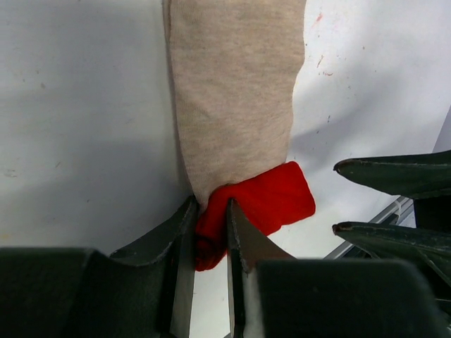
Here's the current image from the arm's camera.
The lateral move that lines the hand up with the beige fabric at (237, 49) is 1 centimetre right.
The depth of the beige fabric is 13 centimetres.
